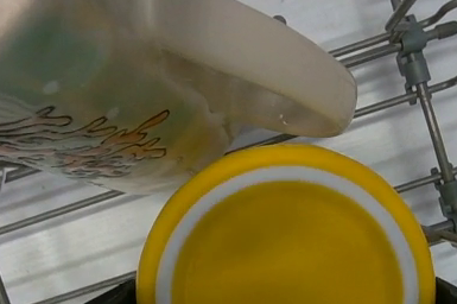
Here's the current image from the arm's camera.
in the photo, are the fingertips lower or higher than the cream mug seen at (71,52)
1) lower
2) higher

1

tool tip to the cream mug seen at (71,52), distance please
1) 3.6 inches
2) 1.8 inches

1

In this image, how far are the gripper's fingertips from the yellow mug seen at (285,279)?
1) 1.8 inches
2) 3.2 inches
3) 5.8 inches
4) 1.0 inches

4

